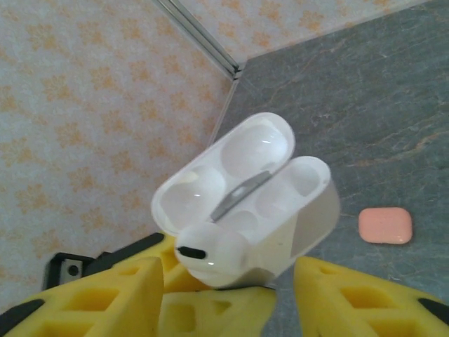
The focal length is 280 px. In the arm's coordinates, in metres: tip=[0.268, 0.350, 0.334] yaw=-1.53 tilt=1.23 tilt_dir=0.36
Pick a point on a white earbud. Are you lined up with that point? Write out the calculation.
White earbud: pixel (210, 253)
Going straight down, the gripper lands at: (228, 269)
Gap right in the image: about 0.002 m
Gap up in the image: about 0.003 m
Image right, in the arm's axes = (cos(yaw), sin(yaw)) = (cos(-1.53), sin(-1.53)) = (0.041, -0.999)
Image up, in the arm's axes = (-sin(yaw), cos(yaw)) = (0.999, 0.041)
Move = gap right * image right + gap up * image up = 0.002 * (0.041, -0.999) + 0.003 * (0.999, 0.041) = (0.003, -0.002) m
Target = tip + move = (0.268, 0.350) + (0.003, -0.002) = (0.271, 0.348) m
Distance to move = sqrt(0.003^2 + (-0.002)^2) = 0.004 m
Lined up (within 0.02 m)? 0.004 < 0.02, so yes
